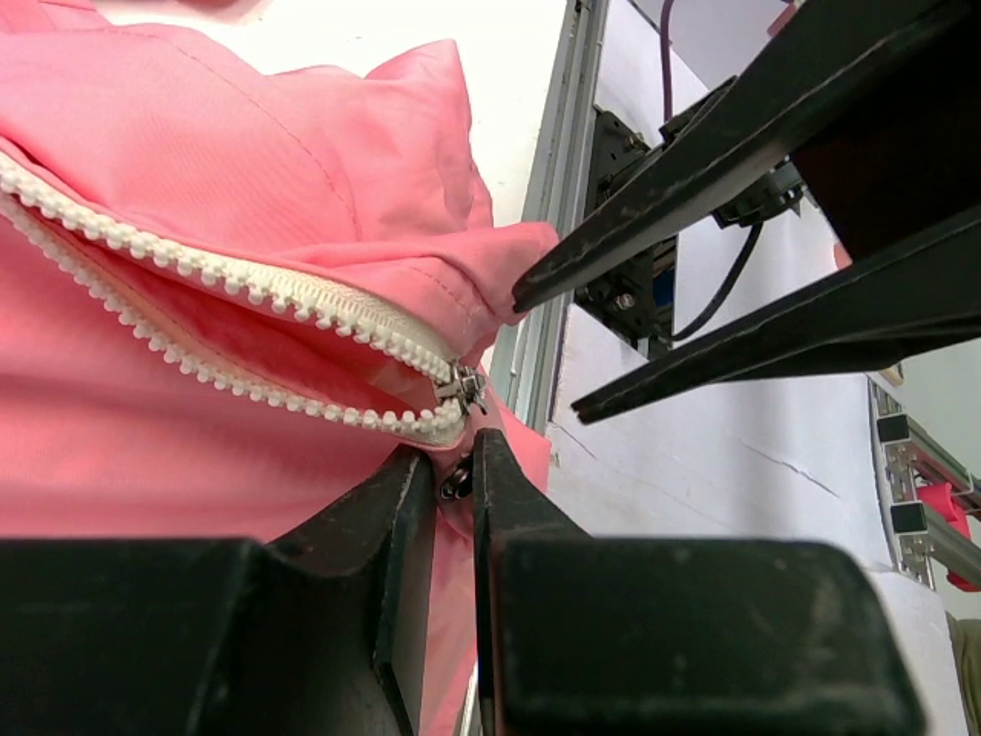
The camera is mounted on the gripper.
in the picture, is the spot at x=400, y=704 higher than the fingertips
No.
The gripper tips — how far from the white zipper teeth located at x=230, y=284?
About 0.072 meters.
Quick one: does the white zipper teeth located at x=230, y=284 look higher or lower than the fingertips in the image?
Higher.
